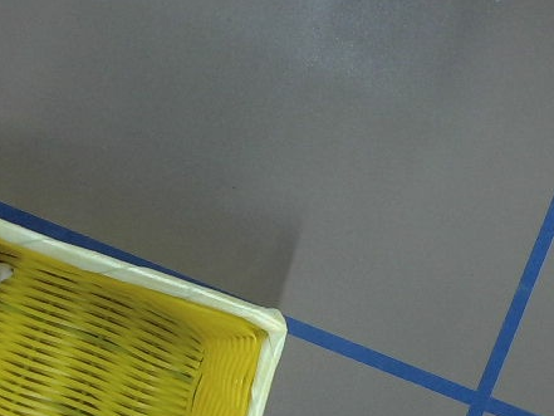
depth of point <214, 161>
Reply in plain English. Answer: From the lens, point <214, 161> is about 36.7 centimetres away.
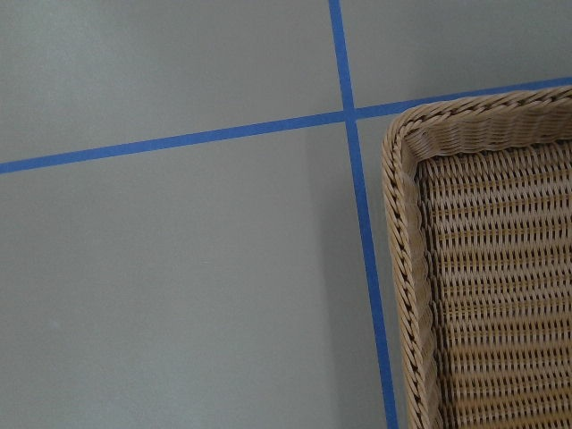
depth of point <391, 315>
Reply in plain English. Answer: From the lens, point <391, 315> is about 37.0 centimetres away.
